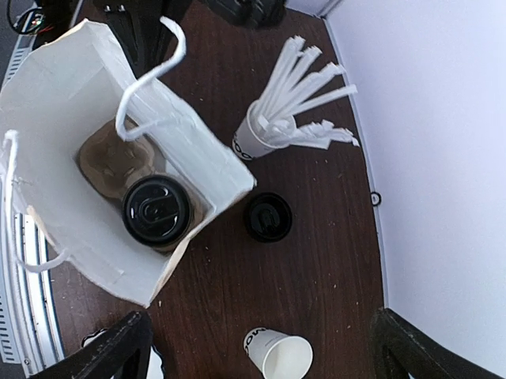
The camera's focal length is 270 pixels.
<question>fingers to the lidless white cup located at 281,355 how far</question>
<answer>35.0 cm</answer>
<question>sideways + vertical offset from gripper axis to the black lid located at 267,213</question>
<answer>right 1.7 cm; down 15.2 cm</answer>
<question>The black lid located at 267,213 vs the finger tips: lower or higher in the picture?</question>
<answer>higher</answer>
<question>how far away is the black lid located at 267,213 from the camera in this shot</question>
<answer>48.9 cm</answer>
